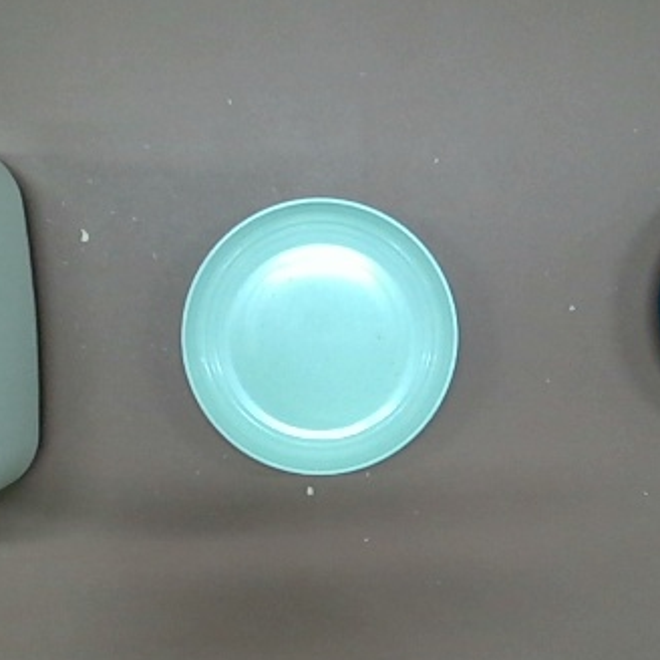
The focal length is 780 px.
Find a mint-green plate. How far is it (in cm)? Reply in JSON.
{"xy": [318, 318], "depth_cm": 57.6}
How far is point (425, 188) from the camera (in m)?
0.570
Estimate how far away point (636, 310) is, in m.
0.580
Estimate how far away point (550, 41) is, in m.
0.557
